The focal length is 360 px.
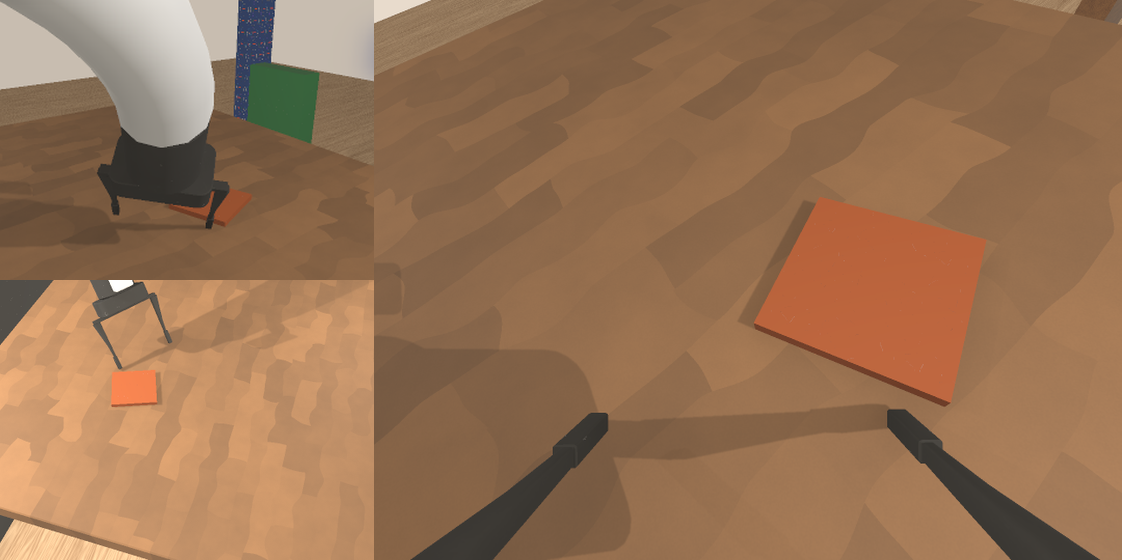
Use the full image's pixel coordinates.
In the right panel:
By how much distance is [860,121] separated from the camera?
23.4 cm

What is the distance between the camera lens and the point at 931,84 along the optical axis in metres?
0.24

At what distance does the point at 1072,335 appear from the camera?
5.78 inches

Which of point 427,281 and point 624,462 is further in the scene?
point 427,281

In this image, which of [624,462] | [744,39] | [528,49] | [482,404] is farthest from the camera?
[528,49]

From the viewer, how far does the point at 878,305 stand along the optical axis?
0.514ft

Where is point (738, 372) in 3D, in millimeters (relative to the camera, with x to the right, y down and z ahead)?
(-4, 40, 156)

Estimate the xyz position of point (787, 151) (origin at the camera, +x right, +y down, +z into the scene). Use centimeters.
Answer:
(2.5, -8.1, 22.7)

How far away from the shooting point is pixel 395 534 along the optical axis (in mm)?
139

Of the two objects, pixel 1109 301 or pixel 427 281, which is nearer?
pixel 1109 301

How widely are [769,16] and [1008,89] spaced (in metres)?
0.21

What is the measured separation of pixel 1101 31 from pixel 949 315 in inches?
10.70

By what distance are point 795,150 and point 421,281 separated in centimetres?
23.5

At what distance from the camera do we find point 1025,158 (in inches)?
7.88

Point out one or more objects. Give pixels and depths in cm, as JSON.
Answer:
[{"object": "tile", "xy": [878, 296], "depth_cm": 15.9}]

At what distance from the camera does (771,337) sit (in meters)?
0.16

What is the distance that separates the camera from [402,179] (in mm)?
263

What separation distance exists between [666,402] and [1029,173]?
8.69 inches
